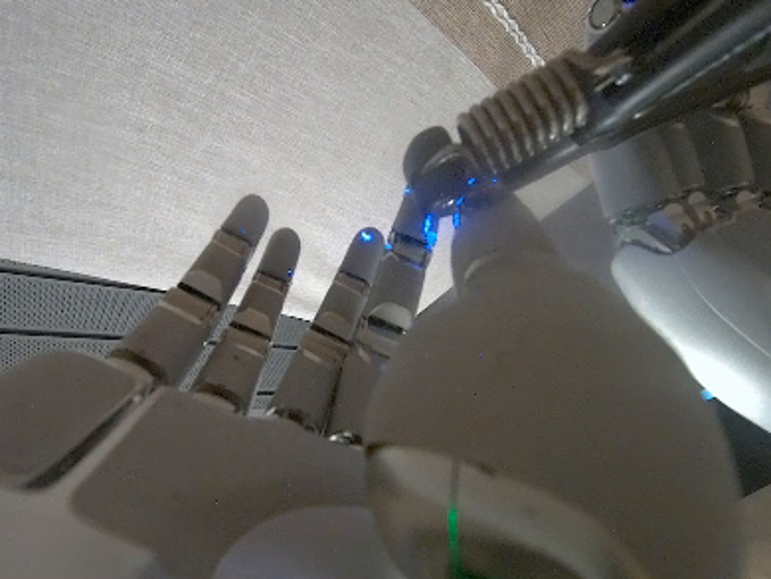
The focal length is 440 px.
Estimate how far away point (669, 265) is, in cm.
15.4
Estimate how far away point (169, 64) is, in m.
0.43
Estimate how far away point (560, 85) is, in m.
0.11
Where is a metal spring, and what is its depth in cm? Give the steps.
Location: (532, 115)
Edges: (509, 84), (547, 147)
Apparent span = √((547 − 509)² + (147 − 84)²) = 74 px
Actual span ≈ 1.7 cm
Depth = focal length × actual span ÷ apparent span = 440 × 1.7 ÷ 74 = 10.1 cm
